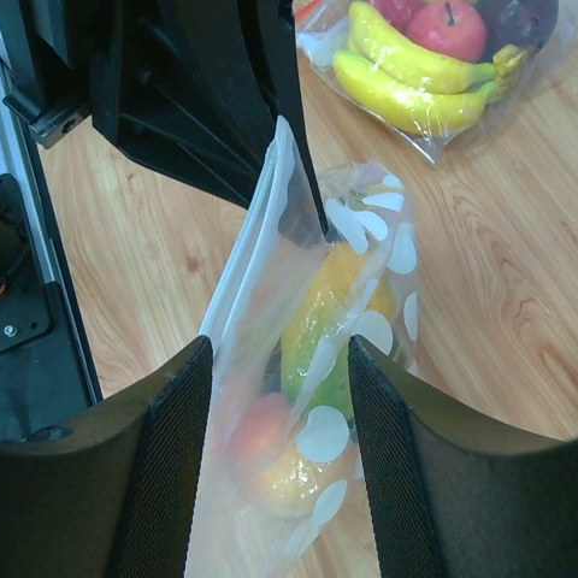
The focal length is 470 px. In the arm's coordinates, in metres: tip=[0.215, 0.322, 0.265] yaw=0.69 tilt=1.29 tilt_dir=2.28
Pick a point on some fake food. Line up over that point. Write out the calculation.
Fake food: pixel (320, 316)
Going straight down, the gripper lands at: (311, 439)
Gap right in the image ≈ 0.013 m
Gap up in the image ≈ 0.030 m
Image right, in the arm's axes = (cos(yaw), sin(yaw)) = (cos(0.69), sin(0.69)) = (0.771, 0.637)
Image up, in the arm's axes = (-sin(yaw), cos(yaw)) = (-0.637, 0.771)
Move = gap right × image right + gap up × image up = 0.013 × (0.771, 0.637) + 0.030 × (-0.637, 0.771) = (-0.009, 0.031) m
Goal = tip + move = (0.215, 0.322) + (-0.009, 0.031) = (0.206, 0.353) m
Distance to move = √((-0.009)² + 0.031²) = 0.032 m
Lined up to begin with (within 0.02 m)? 0.032 ≥ 0.02, so no
